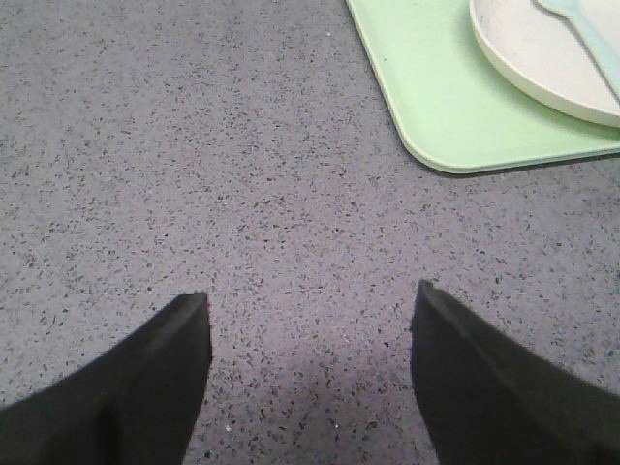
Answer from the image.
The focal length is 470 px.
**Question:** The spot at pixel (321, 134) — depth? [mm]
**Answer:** ~312 mm.

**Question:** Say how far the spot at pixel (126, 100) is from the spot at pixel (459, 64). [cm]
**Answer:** ~24.0 cm.

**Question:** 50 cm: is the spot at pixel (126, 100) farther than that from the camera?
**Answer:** Nope.

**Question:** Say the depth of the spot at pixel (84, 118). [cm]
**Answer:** ~31.2 cm.

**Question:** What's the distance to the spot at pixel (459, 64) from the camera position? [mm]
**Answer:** ~355 mm.

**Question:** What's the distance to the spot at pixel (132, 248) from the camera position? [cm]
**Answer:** ~25.9 cm.

